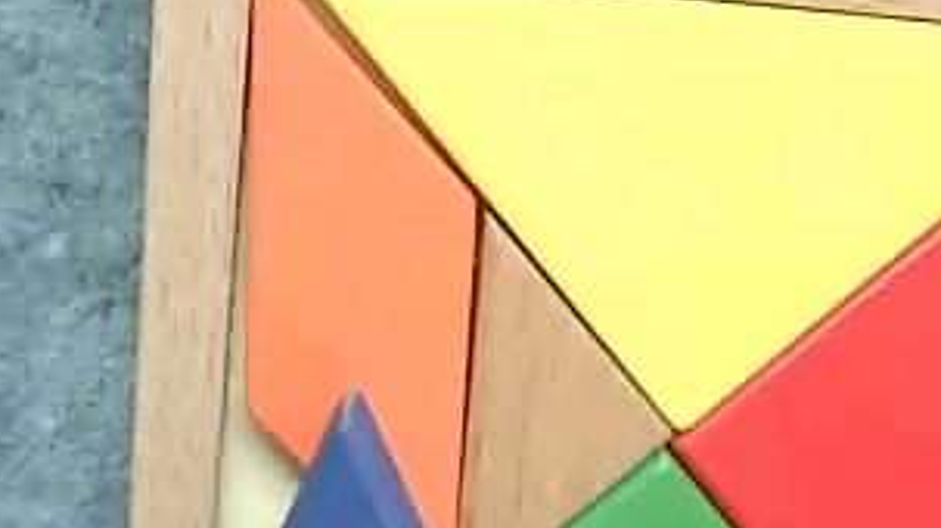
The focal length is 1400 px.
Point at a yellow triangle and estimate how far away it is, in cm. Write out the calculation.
Pixel: (712, 166)
Edge pixels: (678, 427), (719, 3)
Span in the image = √((719 - 678)² + (427 - 3)²) = 426 px
Physical span ≈ 4.9 cm
Distance = focal length × physical span / span in the image = 1400 × 4.9 / 426 = 16.1 cm
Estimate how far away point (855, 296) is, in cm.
16.6
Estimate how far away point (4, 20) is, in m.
0.157
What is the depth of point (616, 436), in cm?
16.7
